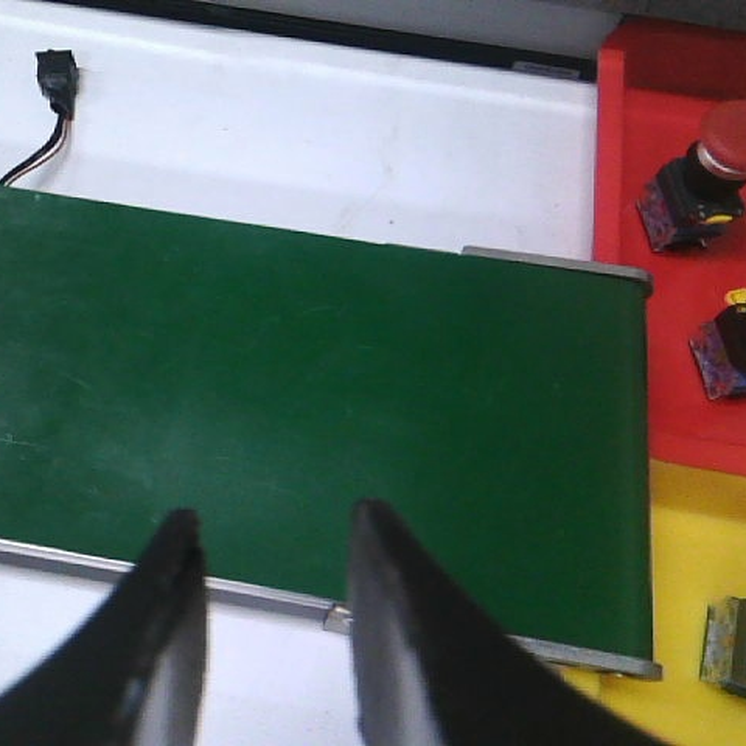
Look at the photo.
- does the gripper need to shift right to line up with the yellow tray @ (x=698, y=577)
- Yes.
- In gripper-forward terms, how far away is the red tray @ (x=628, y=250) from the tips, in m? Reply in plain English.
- The forward offset of the red tray @ (x=628, y=250) from the gripper's fingertips along the gripper's pointing direction is 0.294m.
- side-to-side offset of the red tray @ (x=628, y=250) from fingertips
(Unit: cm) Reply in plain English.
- The lateral offset of the red tray @ (x=628, y=250) from the gripper fingertips is 17.8cm right.
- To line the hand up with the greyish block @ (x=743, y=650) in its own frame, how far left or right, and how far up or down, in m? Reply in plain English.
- The sideways and vertical offset from the gripper's axis to the greyish block @ (x=743, y=650) is 0.175m right and 0.137m down.
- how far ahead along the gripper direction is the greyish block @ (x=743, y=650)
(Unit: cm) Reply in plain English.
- The remaining forward travel before the fingers are even with the greyish block @ (x=743, y=650) is 13.9cm.
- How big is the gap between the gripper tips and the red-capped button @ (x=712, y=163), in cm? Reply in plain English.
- The gap from the gripper tips to the red-capped button @ (x=712, y=163) is around 31.6cm.
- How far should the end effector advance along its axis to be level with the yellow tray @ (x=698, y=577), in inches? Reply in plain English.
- The yellow tray @ (x=698, y=577) lies ahead of the gripper tips, along the gripper axis, by 7.2in.
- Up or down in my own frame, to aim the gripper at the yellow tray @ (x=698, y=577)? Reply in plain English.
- For pointing at the yellow tray @ (x=698, y=577), the required vertical shift in the end effector's frame is down.
